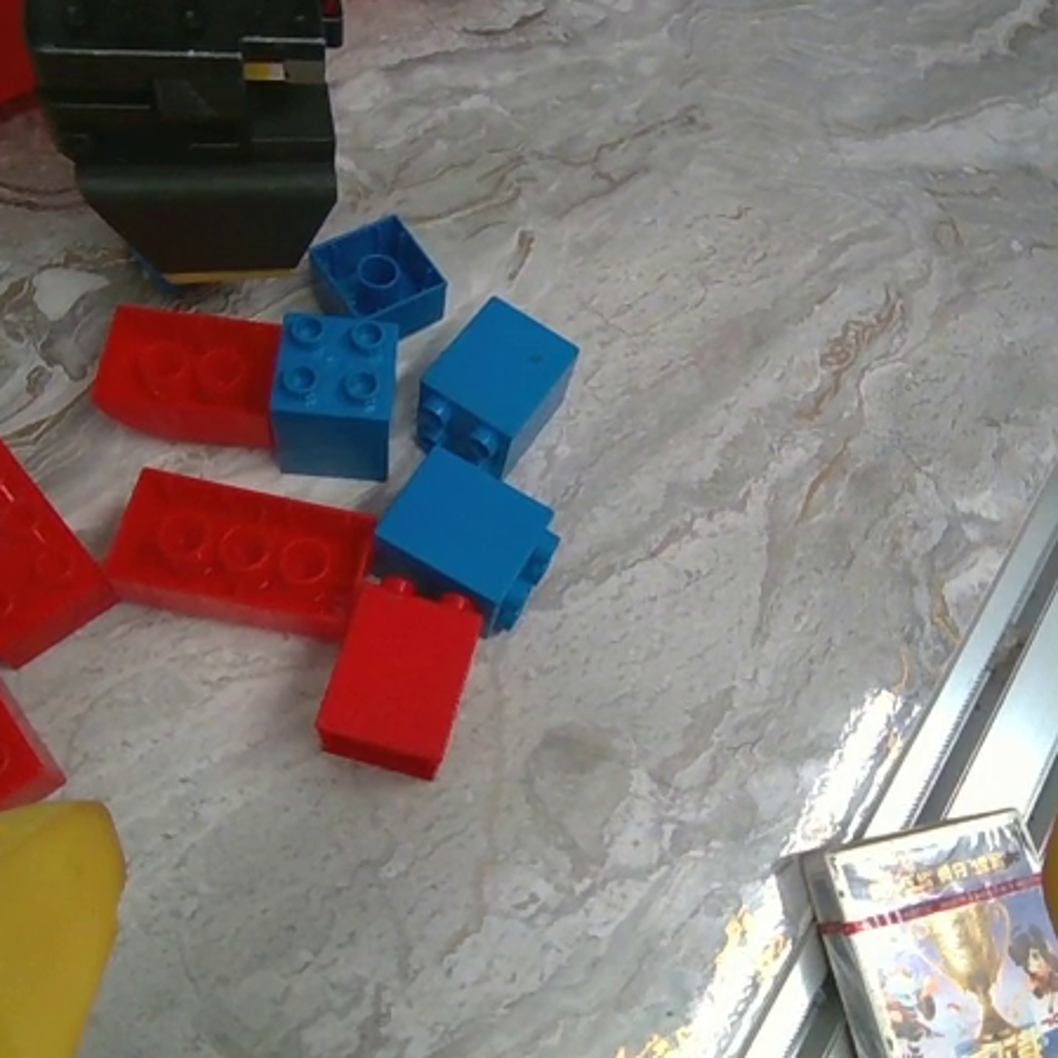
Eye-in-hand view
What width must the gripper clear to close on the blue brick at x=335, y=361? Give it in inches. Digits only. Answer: 1.3
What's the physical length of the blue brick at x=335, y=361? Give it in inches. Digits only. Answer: 1.8
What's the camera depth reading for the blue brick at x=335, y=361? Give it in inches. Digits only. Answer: 9.9
